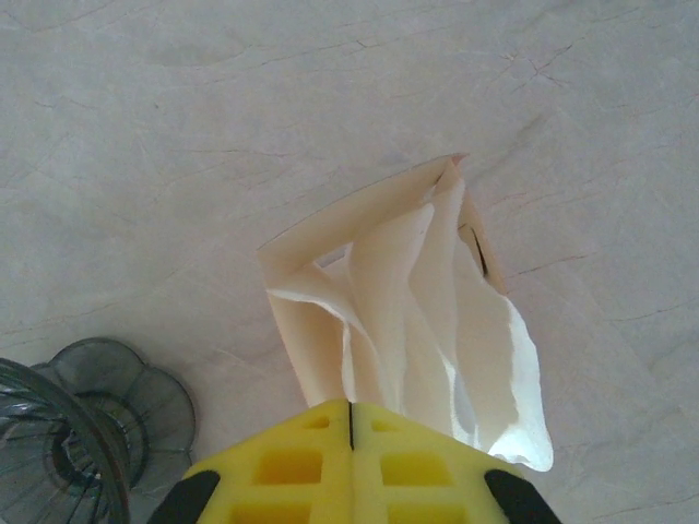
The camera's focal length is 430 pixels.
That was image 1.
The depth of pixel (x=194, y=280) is eight inches.
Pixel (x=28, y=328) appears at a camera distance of eight inches.
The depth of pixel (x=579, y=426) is eight inches.
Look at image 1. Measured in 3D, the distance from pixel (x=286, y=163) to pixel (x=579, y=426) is seven inches.
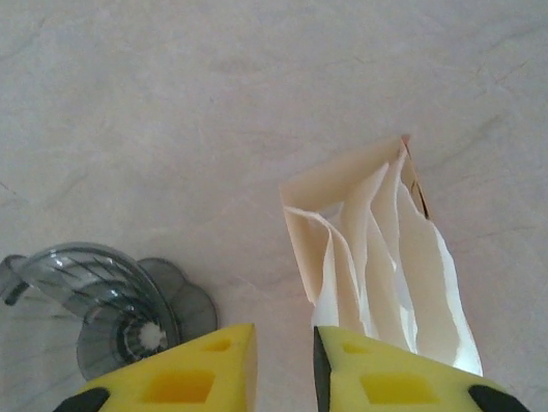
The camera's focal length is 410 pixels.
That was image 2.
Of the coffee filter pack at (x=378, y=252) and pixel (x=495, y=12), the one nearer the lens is the coffee filter pack at (x=378, y=252).
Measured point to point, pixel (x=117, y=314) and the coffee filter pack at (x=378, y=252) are seven inches apart.
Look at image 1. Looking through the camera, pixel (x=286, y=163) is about eight inches away.
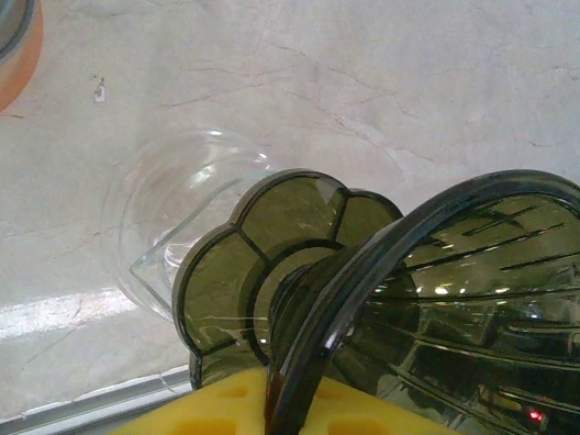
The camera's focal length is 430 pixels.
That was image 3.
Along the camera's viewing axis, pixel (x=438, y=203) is three inches out.
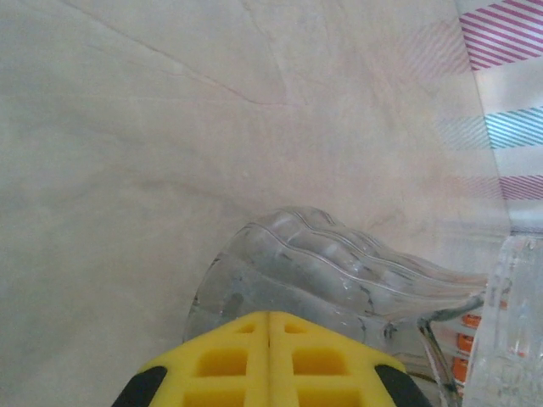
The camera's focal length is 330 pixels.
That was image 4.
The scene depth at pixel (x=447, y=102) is fourteen inches.
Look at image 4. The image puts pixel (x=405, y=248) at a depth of eleven inches.
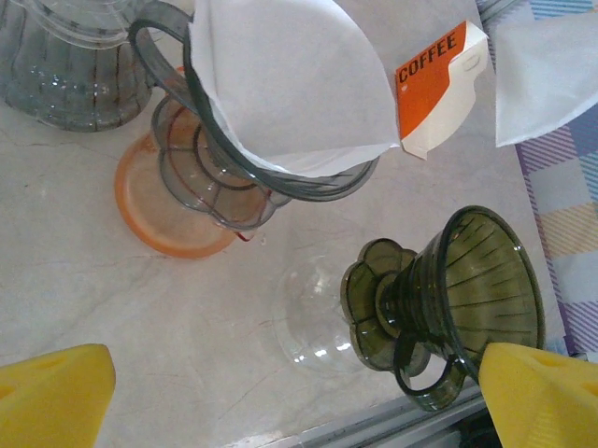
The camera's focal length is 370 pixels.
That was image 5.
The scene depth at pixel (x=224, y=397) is eleven inches.
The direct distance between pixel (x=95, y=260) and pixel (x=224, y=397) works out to five inches.
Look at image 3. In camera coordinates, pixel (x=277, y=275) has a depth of five inches.
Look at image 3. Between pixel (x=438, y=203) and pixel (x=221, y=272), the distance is three inches.
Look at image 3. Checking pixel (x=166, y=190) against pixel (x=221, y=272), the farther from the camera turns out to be pixel (x=166, y=190).
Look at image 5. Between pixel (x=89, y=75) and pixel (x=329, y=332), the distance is eleven inches.
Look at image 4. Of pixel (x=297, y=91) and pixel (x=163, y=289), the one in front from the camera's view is pixel (x=163, y=289).
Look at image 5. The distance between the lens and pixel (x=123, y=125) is eleven inches.
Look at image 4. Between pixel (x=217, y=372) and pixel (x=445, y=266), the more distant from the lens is pixel (x=445, y=266).
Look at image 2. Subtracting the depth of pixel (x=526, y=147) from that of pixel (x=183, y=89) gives two inches.
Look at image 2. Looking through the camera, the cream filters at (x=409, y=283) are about six inches away.
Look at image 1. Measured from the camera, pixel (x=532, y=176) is eight inches away.
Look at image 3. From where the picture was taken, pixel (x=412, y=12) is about twelve inches away.
